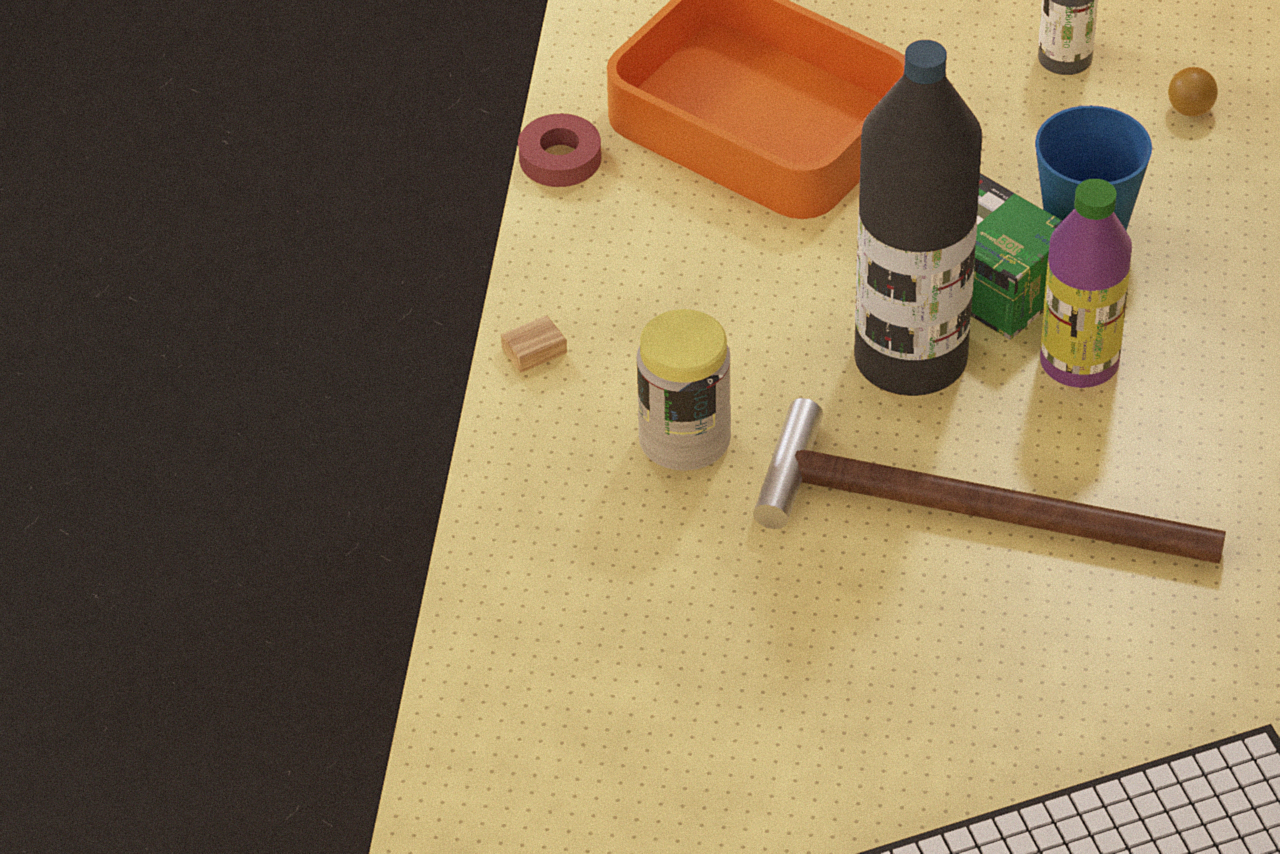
<question>Camera-to-cup at pixel (1091,154) range?</question>
<answer>3.01 m.</answer>
<question>Camera-to-jar at pixel (684,390) range?</question>
<answer>2.78 m.</answer>
<question>Camera-to-hammer at pixel (959,496) range?</question>
<answer>2.80 m.</answer>
<question>Camera-to-point (65,192) range?</question>
<answer>4.24 m.</answer>
<question>Camera-to-point (527,329) range?</question>
<answer>2.93 m.</answer>
